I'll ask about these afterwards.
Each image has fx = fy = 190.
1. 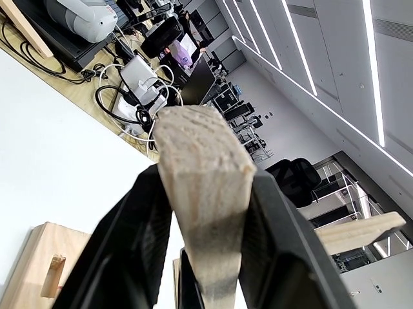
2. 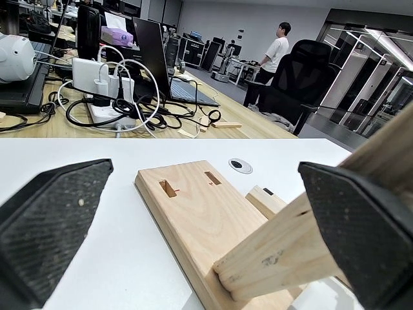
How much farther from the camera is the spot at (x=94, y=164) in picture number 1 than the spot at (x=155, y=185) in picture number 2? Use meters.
0.065 meters
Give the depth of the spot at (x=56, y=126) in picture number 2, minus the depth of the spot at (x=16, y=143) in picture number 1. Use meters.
0.146 meters
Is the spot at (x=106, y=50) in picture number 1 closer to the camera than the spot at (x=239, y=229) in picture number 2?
no
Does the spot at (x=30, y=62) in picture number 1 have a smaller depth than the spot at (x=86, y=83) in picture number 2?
yes
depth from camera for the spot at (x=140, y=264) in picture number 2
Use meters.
0.211 meters
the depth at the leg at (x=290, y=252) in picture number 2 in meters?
0.120 meters
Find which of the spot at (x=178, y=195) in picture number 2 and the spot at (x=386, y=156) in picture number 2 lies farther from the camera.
the spot at (x=178, y=195) in picture number 2
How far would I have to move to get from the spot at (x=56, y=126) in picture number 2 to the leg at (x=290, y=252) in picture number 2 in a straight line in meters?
0.471 meters
